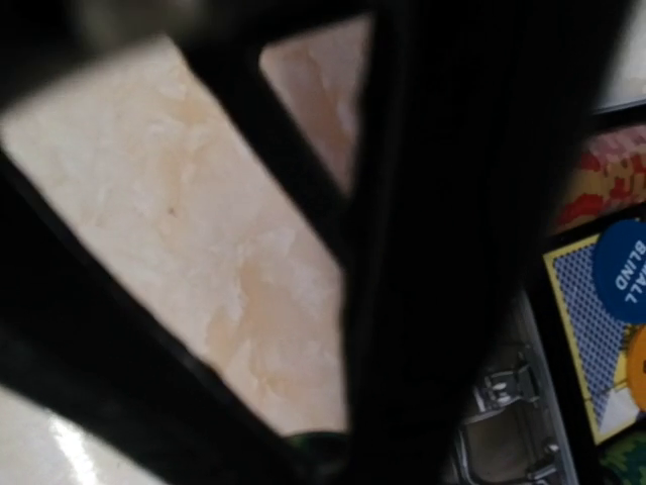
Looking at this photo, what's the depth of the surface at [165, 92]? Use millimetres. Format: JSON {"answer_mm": 211}
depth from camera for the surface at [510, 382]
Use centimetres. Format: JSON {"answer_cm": 20.0}
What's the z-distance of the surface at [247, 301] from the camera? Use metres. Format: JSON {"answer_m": 0.206}
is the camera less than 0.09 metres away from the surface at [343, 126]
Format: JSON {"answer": false}
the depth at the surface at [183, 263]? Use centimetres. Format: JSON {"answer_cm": 20.3}
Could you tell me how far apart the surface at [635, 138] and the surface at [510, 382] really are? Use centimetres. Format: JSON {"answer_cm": 12.4}
